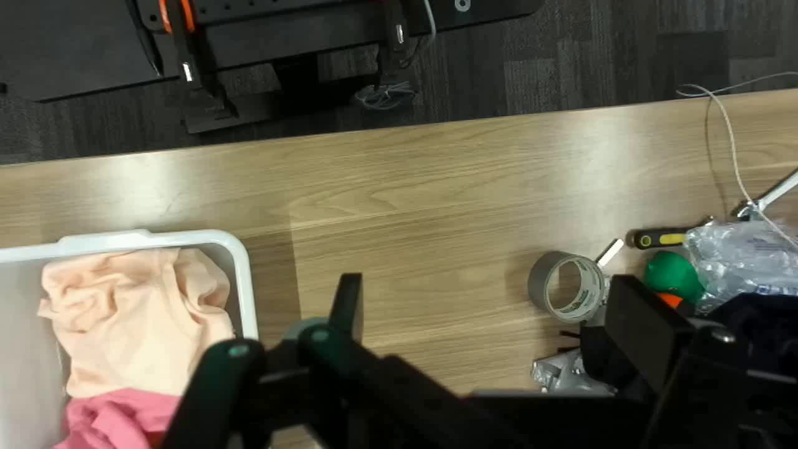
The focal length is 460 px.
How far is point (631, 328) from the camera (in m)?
0.143
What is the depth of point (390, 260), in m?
0.602
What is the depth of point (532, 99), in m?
1.405
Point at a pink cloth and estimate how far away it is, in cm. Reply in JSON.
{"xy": [117, 420], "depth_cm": 53.7}
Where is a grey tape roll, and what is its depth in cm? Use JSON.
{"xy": [577, 310], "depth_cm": 60.8}
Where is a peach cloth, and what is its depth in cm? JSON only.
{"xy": [134, 304], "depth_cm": 44.8}
